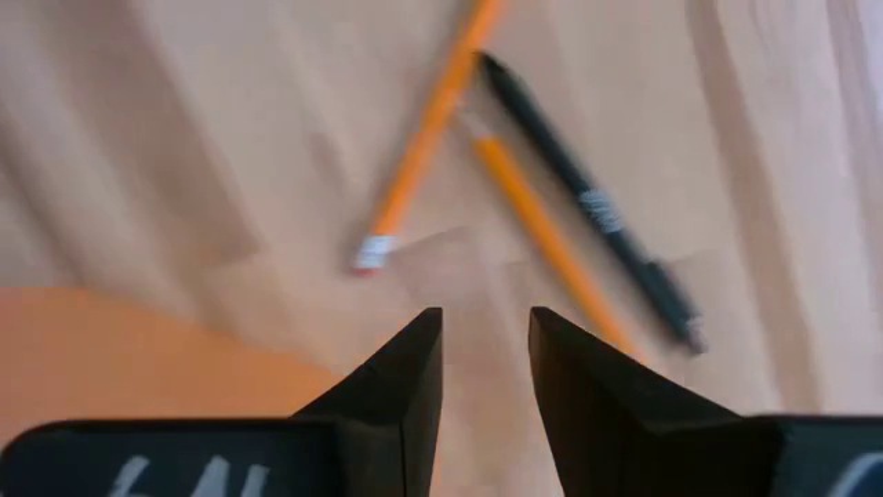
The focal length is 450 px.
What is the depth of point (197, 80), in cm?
16.1
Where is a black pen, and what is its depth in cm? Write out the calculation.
Location: (676, 311)
Edges: (482, 58), (704, 348)
Size in pixels = √((704 − 482)² + (348 − 58)²) = 365 px
Actual size ≈ 14.5 cm
Distance from the camera = focal length × actual size ÷ size in pixels = 450 × 14.5 ÷ 365 = 17.9 cm
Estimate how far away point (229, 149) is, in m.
0.167
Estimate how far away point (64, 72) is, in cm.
16.1
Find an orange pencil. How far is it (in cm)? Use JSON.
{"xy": [375, 247], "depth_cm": 17.5}
